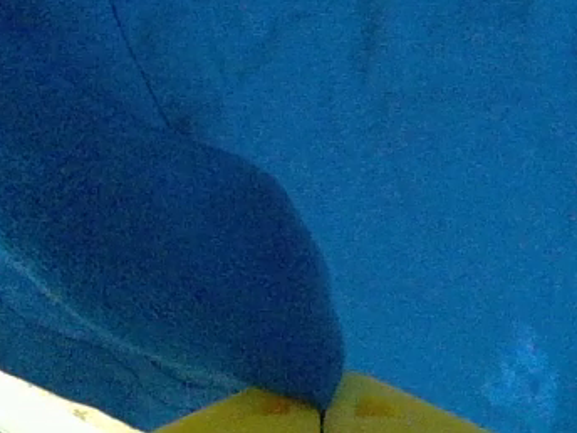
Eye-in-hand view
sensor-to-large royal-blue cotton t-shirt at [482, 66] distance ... 24 cm
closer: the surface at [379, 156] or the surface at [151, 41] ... the surface at [151, 41]
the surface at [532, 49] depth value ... 25 cm
